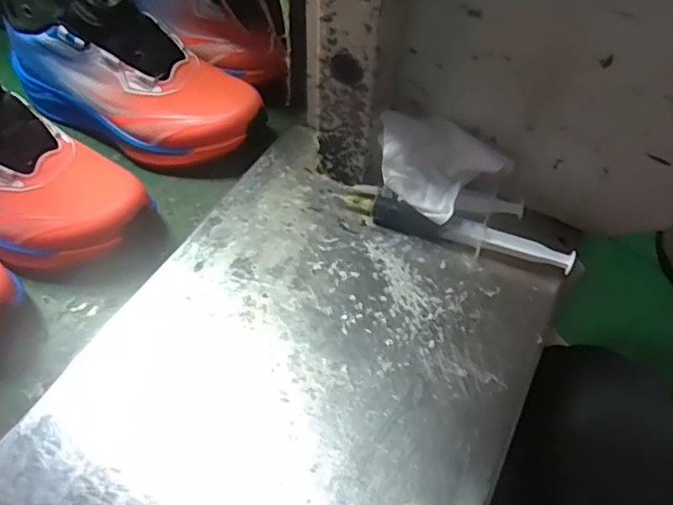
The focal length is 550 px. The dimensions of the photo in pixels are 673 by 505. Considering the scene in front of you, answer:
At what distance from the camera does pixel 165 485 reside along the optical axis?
28.0cm

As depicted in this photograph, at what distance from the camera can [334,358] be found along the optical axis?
0.324 metres

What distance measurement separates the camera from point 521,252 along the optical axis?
0.360 metres

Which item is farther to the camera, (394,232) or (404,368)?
(394,232)

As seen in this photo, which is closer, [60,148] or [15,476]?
[15,476]

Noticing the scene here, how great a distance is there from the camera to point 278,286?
0.353m

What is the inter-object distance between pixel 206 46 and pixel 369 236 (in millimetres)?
240

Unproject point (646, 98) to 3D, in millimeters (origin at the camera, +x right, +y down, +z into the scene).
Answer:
(170, -85, 304)

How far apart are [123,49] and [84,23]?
0.030 m

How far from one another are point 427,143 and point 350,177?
6.2 cm

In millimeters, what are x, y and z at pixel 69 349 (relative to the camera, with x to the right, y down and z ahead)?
(-175, 63, 361)

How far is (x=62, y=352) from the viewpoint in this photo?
35.9 centimetres

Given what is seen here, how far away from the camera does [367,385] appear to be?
315 millimetres

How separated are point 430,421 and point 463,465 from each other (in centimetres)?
2.8

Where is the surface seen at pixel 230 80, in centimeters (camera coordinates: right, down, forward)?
(-8.3, -13.5, 43.5)

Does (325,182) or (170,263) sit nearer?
(170,263)

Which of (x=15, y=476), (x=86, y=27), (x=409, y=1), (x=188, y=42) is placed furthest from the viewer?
(x=188, y=42)

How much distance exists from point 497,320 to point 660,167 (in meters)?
0.131

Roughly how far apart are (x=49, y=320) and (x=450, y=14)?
32.1cm

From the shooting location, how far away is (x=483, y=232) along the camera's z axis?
1.202ft

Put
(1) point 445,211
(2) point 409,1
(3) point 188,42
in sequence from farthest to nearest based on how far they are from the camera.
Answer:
(3) point 188,42 > (1) point 445,211 > (2) point 409,1

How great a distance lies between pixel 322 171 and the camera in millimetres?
414

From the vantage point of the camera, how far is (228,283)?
0.354m
